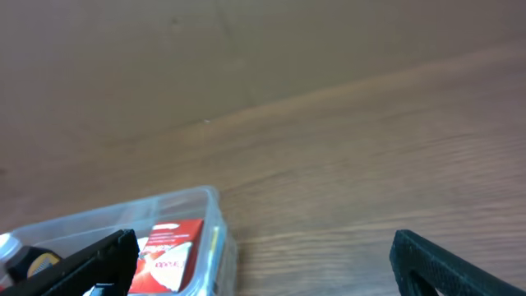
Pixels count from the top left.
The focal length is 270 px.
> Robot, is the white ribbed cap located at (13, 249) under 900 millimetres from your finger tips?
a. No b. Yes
b
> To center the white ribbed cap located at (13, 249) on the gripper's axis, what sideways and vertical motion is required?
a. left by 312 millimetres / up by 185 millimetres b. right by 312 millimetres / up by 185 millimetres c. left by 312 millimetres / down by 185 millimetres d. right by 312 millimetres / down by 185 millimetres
c
